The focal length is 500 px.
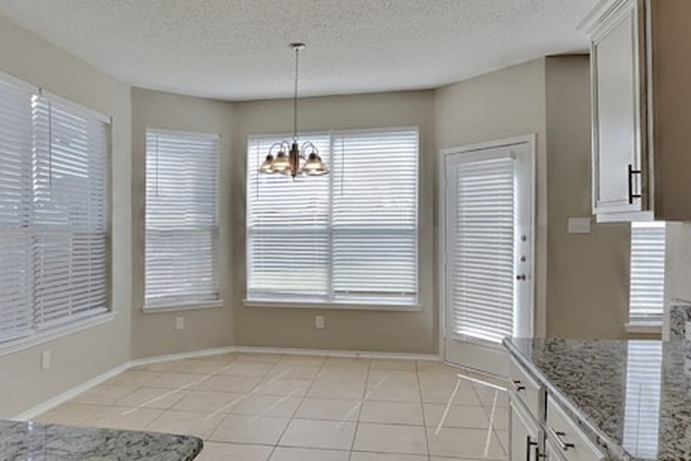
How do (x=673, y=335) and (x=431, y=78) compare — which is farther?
(x=431, y=78)

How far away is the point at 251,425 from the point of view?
3384 mm

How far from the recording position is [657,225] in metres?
4.23

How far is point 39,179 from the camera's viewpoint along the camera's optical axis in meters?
3.57

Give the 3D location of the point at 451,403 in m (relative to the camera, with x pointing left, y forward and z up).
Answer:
(-0.82, 3.91, -1.36)

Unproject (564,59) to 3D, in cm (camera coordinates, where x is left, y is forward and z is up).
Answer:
(-178, 427, 140)

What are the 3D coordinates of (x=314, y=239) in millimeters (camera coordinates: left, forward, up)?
(343, 5333, -102)

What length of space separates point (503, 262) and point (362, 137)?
1.90m

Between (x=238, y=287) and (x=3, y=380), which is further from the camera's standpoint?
(x=238, y=287)

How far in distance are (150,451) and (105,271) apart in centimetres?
386

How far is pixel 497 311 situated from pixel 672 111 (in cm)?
305

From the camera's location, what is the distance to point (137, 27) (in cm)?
346

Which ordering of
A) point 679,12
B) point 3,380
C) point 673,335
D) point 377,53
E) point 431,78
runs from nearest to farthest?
point 679,12
point 673,335
point 3,380
point 377,53
point 431,78

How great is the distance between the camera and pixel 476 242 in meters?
4.81

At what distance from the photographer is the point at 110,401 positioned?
148 inches

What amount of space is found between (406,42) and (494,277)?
87.1 inches

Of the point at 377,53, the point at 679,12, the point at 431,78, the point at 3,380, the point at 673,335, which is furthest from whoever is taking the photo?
the point at 431,78

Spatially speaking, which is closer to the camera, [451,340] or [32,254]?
[32,254]

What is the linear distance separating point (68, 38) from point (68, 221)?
55.3 inches

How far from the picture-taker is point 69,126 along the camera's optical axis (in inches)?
155

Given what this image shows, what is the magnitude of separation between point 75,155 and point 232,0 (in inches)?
76.8

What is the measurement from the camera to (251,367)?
15.8 ft

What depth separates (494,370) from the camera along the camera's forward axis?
4.63m
